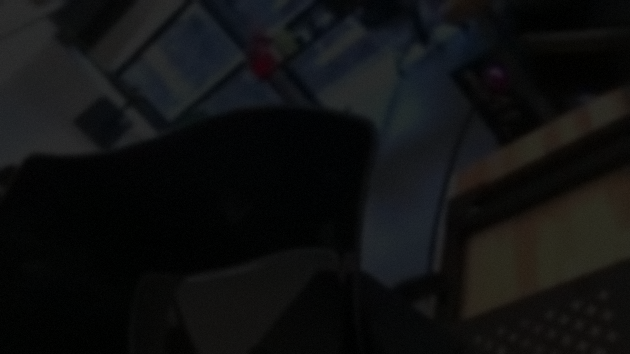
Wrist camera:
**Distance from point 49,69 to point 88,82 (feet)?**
1.0

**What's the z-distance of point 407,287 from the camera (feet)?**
2.3

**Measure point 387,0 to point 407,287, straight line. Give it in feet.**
13.7

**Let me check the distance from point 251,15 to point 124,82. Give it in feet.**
4.3

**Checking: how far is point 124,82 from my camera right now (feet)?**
17.0

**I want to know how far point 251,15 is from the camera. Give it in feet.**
15.9

